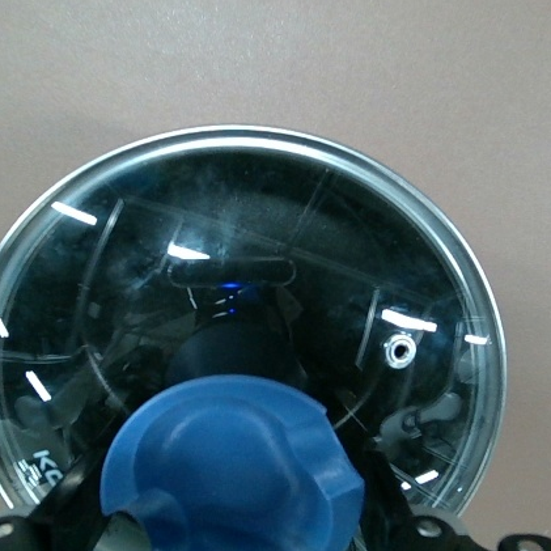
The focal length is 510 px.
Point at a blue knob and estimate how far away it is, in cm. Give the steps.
Position in the image: (232, 479)
Opposite edges: (101, 479), (361, 479)
Apparent size = 361 - 101 = 260 px
Actual size ~ 6.0 cm
Distance from the camera = focal length * actual size / apparent size = 510 * 6.0 / 260 = 11.8 cm
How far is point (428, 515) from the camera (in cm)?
11.4
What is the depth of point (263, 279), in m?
0.164
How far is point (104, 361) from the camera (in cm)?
16.2
